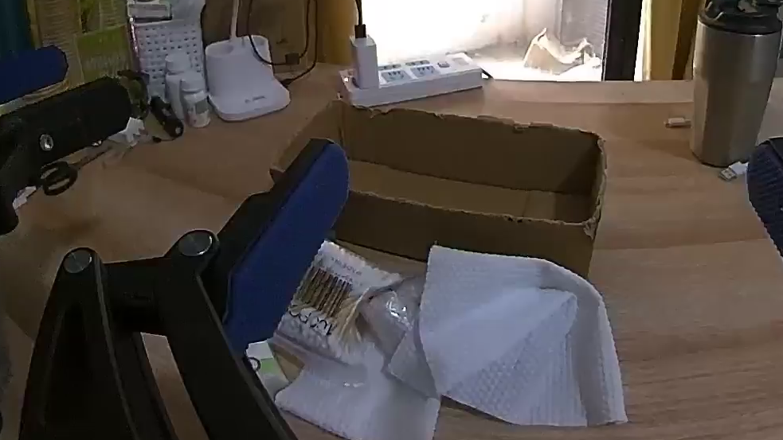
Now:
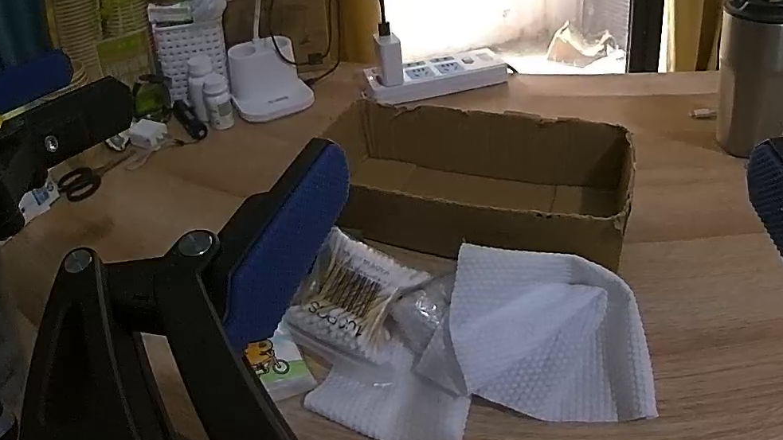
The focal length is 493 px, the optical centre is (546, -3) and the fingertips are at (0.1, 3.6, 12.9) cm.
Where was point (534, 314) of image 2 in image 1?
[505, 317]
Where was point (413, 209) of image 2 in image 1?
[386, 211]
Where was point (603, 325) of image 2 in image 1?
[573, 330]
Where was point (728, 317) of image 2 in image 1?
[701, 325]
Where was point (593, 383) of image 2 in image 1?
[563, 387]
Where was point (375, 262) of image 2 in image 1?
[347, 262]
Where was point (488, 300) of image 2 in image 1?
[459, 303]
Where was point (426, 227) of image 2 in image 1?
[398, 229]
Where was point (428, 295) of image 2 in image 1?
[399, 296]
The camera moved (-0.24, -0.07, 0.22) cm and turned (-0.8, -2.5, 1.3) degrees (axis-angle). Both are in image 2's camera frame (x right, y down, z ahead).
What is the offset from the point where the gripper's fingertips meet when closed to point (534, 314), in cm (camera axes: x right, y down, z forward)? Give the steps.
In image 1: (505, 317)
Lens distortion: too large to triangulate
Estimated depth ≈ 24.1 cm
Right of the camera ≈ -0.7 cm
Down from the camera ≈ 18.3 cm
From the fingertips = (right, down, depth) - fingertips = (-0.7, 18.3, 24.1) - (0.1, 3.6, 12.9) = (-0.8, 14.7, 11.2) cm
Between the fingers? no
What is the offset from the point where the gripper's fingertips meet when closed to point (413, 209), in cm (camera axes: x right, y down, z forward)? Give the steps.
In image 1: (386, 211)
Lens distortion: too large to triangulate
Estimated depth ≈ 31.5 cm
Right of the camera ≈ -9.4 cm
Down from the camera ≈ 15.0 cm
From the fingertips = (right, down, depth) - fingertips = (-9.4, 15.0, 31.5) - (0.1, 3.6, 12.9) = (-9.5, 11.4, 18.6) cm
Between the fingers? no
